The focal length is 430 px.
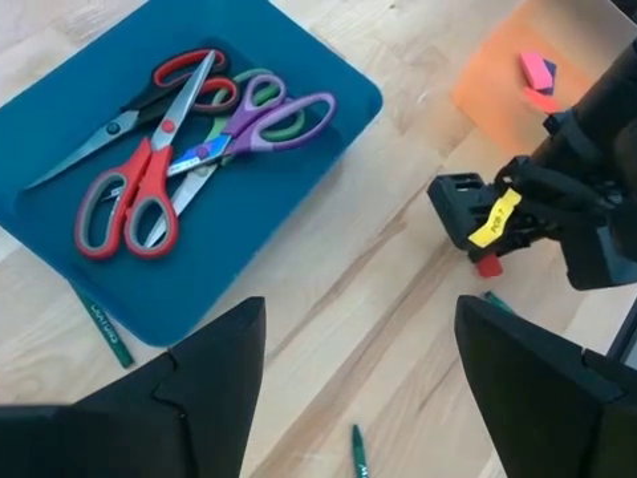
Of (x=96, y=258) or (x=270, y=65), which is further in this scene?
(x=270, y=65)

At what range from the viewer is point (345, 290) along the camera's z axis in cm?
35.7

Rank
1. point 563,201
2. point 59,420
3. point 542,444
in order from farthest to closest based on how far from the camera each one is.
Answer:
point 563,201 > point 542,444 > point 59,420

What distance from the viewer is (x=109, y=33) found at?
0.306 meters

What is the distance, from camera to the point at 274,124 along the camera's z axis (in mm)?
377

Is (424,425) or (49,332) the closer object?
(49,332)

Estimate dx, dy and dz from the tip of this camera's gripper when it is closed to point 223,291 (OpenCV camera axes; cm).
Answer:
(-8.2, 1.9, 21.1)

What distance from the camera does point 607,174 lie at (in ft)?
0.864

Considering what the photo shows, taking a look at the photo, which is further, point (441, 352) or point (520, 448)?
point (441, 352)

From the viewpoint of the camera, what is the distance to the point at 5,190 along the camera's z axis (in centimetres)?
31.0

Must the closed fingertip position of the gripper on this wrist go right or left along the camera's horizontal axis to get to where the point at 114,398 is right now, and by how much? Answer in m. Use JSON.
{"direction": "left", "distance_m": 0.040}

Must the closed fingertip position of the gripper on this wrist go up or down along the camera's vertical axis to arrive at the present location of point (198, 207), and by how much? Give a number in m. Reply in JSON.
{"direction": "up", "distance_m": 0.045}

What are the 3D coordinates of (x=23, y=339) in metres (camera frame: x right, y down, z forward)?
(-0.203, 0.069, 0.295)

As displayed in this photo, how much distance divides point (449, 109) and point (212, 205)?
0.257 metres

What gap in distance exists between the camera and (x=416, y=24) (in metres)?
0.460

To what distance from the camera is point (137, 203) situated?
12.51 inches

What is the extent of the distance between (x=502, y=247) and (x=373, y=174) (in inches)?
5.06

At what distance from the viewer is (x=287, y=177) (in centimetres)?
37.1

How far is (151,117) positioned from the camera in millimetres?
348

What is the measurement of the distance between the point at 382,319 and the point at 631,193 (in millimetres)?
198

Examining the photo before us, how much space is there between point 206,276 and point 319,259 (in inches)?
3.62

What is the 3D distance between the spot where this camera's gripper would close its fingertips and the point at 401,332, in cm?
26.0

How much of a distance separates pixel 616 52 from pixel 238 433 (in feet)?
1.972

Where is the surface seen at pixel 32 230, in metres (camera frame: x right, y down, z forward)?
(-0.209, -0.006, 0.315)

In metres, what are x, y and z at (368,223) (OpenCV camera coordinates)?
(0.044, -0.013, 0.379)

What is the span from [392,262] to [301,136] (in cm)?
13.2

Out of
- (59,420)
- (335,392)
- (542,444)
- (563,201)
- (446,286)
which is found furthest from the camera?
(446,286)
